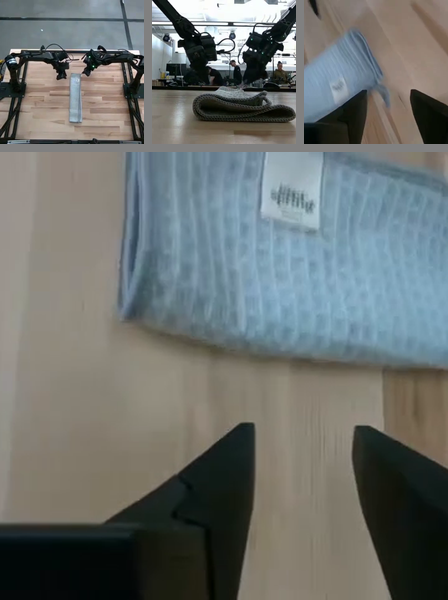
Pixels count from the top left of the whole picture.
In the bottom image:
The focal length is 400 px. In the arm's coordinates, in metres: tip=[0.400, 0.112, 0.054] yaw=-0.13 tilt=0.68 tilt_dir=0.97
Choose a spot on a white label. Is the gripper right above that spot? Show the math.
White label: pixel (291, 188)
Spot straight below the gripper: (259, 460)
Gap right in the picture ~ 0.004 m
Gap up in the picture ~ 0.099 m
Picture right, in the arm's axes = (cos(yaw), sin(yaw)) = (cos(-0.13), sin(-0.13)) = (0.992, -0.130)
Picture up, in the arm's axes = (-sin(yaw), cos(yaw)) = (0.130, 0.992)
Move = gap right * picture right + gap up * picture up = 0.004 * (0.992, -0.130) + 0.099 * (0.130, 0.992) = (0.017, 0.098) m
Target = tip + move = (0.400, 0.112) + (0.017, 0.098) = (0.417, 0.210) m
Length of the move = sqrt(0.017**2 + 0.098**2) = 0.099 m
Lined up (within 0.02 m)? 0.099 >= 0.02, so no
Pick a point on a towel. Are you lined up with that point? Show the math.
Towel: pixel (394, 270)
Spot straight below the gripper: (259, 460)
Gap right in the picture ~ 0.052 m
Gap up in the picture ~ 0.077 m
Picture right, in the arm's axes = (cos(yaw), sin(yaw)) = (cos(-0.13), sin(-0.13)) = (0.992, -0.130)
Picture up, in the arm's axes = (-sin(yaw), cos(yaw)) = (0.130, 0.992)
Move = gap right * picture right + gap up * picture up = 0.052 * (0.992, -0.130) + 0.077 * (0.130, 0.992) = (0.062, 0.070) m
Target = tip + move = (0.400, 0.112) + (0.062, 0.070) = (0.462, 0.182) m
Length of the move = sqrt(0.062**2 + 0.070**2) = 0.094 m
Lined up (within 0.02 m)? 0.094 >= 0.02, so no
